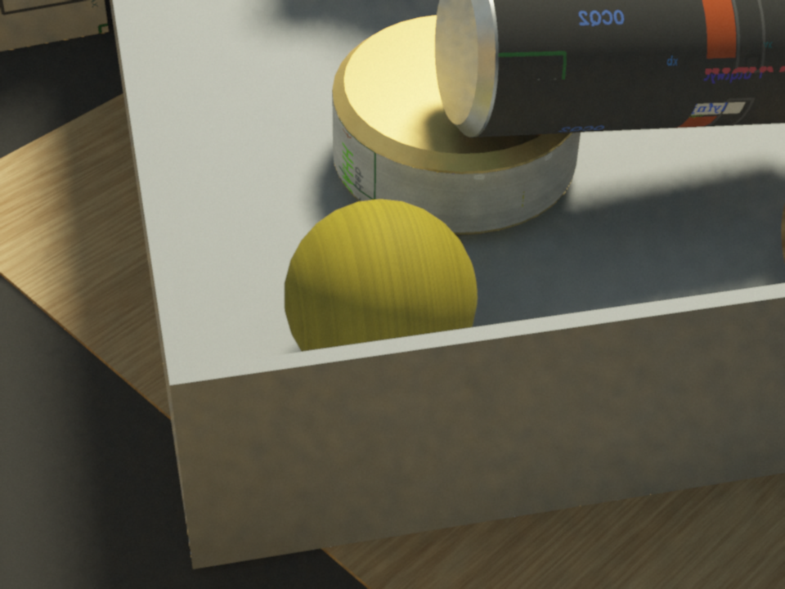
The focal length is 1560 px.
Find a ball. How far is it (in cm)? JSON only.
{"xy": [378, 277], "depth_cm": 43.1}
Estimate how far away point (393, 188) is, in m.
0.508
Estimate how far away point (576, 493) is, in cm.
43.9
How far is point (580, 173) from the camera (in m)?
0.544
